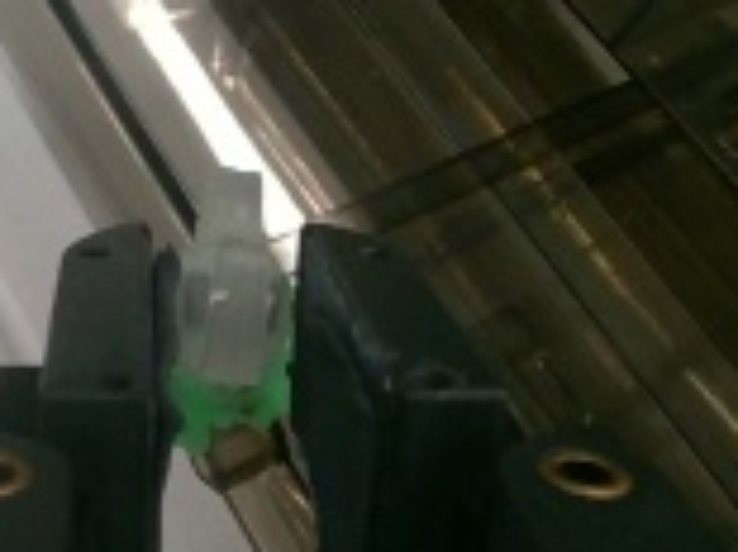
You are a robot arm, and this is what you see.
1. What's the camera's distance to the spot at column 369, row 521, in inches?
Its depth is about 3.0 inches.
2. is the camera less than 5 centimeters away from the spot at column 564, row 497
no
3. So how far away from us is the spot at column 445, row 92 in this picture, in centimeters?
Somewhere near 19.3 centimeters.
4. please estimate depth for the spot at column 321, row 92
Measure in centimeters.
I'd say 21.8 centimeters.
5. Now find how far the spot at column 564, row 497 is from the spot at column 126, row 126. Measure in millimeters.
It's about 86 millimeters.
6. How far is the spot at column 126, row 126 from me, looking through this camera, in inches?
I'd say 5.3 inches.
